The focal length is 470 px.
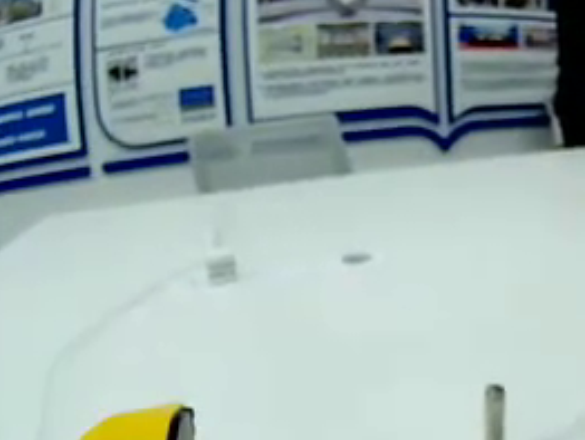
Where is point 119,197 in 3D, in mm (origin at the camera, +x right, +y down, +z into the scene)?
(-875, -94, 2258)

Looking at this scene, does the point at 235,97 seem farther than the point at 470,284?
Yes

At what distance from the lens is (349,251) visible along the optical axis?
635mm

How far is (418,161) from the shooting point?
2354 mm

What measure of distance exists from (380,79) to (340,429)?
213.4 centimetres

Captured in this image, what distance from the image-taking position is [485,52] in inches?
87.34

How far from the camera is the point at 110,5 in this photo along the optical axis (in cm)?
200.8

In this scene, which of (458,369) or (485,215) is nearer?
(458,369)

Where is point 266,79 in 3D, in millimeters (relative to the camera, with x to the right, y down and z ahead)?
(-143, -650, 2177)

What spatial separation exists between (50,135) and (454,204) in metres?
2.07

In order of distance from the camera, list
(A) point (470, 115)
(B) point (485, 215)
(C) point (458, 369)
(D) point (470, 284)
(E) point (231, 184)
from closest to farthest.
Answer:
1. (C) point (458, 369)
2. (D) point (470, 284)
3. (B) point (485, 215)
4. (E) point (231, 184)
5. (A) point (470, 115)

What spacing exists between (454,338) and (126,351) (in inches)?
12.37

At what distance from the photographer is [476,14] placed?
2.16m

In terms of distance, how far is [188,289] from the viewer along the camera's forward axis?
0.58 m

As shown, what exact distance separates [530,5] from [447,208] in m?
2.07

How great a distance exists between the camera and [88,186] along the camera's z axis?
2.23 meters

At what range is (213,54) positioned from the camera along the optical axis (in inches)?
83.49

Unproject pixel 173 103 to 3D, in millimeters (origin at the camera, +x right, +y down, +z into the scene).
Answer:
(-590, -524, 2165)

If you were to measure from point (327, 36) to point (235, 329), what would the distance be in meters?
1.95

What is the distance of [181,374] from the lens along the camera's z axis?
1.298ft

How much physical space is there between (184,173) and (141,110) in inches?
14.31

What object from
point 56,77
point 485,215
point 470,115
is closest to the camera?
point 485,215

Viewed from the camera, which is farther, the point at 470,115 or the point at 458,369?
the point at 470,115
